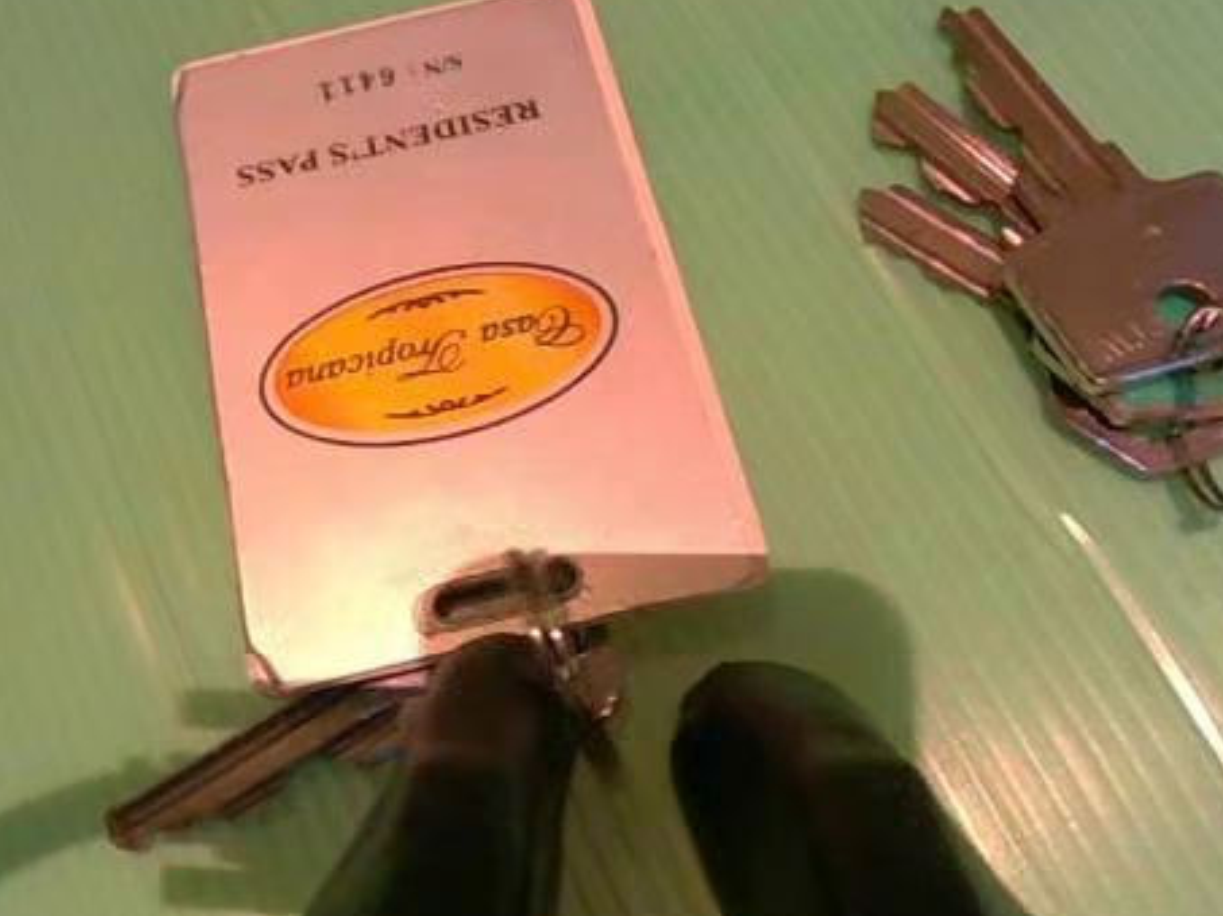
<question>Any idea how wide the pass card is, in cm? No need to be exact. Answer in JSON.</question>
<answer>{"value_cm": 5}</answer>
<question>please estimate depth for the pass card
I need it in cm. No need to be exact. Answer in JSON.</question>
<answer>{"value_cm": 12}</answer>
